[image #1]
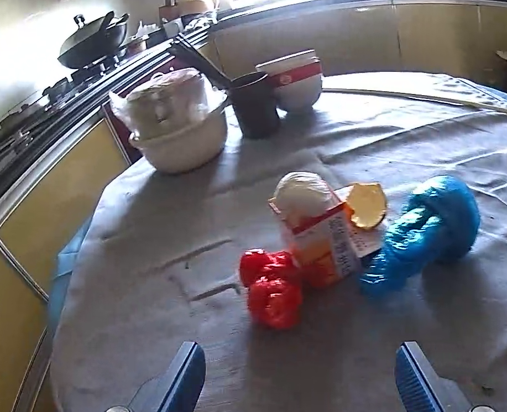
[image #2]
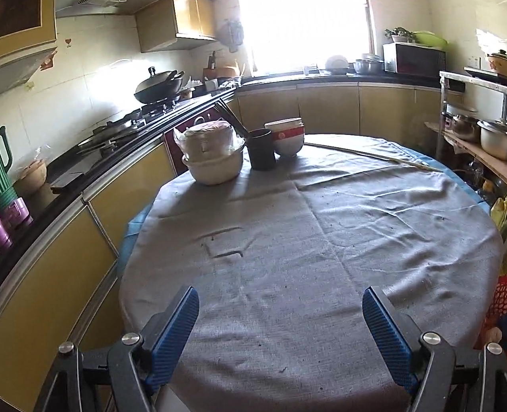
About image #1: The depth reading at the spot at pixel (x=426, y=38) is 1.314 m.
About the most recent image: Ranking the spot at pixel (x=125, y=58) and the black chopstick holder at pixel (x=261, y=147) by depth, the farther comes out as the spot at pixel (x=125, y=58).
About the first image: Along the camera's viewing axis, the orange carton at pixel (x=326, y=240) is 0.270 m out.
